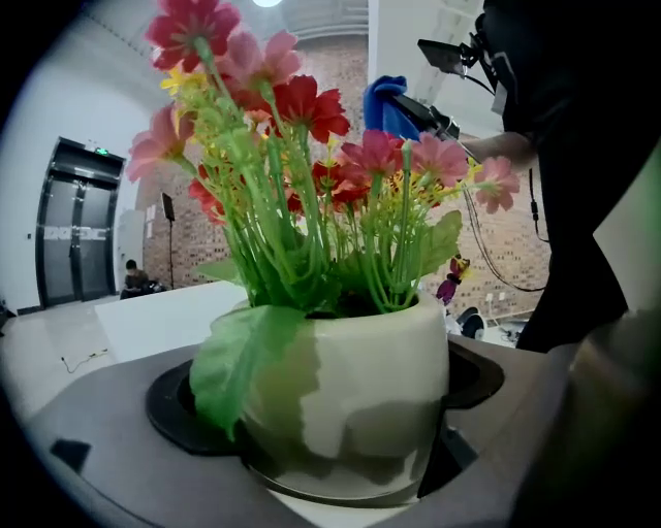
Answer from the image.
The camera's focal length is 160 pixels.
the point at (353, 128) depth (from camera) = 4.8 feet
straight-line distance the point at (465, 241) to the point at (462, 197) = 1.6 feet
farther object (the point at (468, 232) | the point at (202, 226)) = The point at (202, 226)
